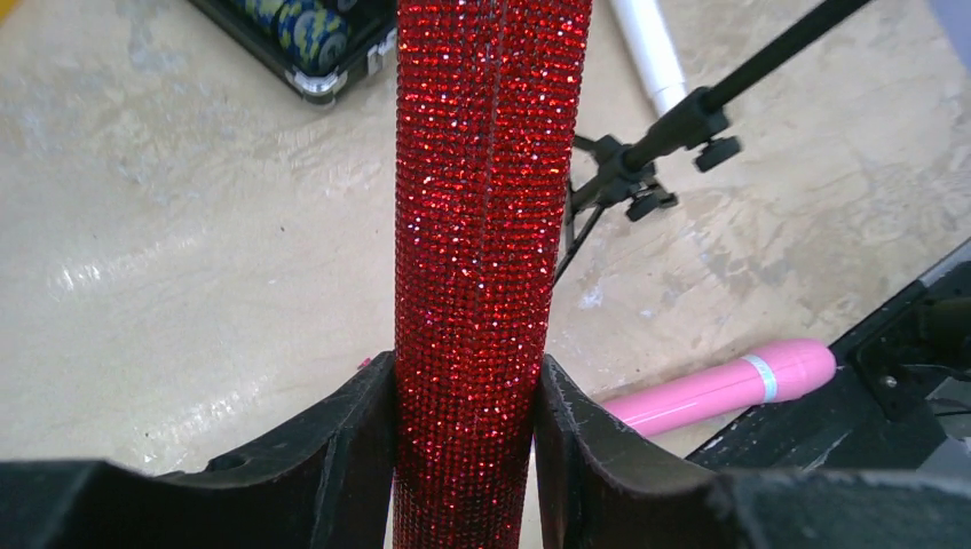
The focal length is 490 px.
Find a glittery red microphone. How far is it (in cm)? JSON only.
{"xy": [490, 52], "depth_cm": 8.3}
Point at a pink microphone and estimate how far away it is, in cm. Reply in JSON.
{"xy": [787, 368], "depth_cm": 36.1}
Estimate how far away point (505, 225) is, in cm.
9.5
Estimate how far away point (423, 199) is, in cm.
9.5
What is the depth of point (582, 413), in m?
0.095
